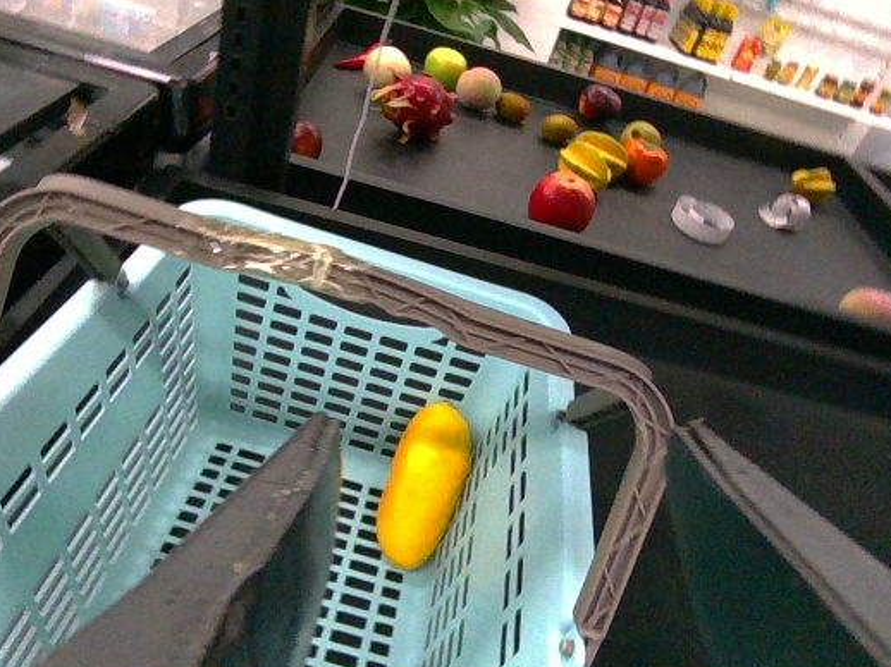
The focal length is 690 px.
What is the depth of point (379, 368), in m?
0.53
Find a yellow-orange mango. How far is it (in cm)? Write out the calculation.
Pixel: (423, 483)
Opposite edges: (395, 566), (453, 404)
Size in the image = sqrt((453 - 395)**2 + (566 - 404)**2) = 172 px
Real size ~ 12.5 cm
Distance = focal length * real size / size in the image = 690 * 12.5 / 172 = 50.1 cm
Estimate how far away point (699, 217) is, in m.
1.17
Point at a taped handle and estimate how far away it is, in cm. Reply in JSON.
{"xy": [298, 258], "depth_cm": 24.6}
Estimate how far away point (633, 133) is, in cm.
129.8
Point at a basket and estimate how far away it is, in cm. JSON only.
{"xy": [558, 403], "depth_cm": 42.3}
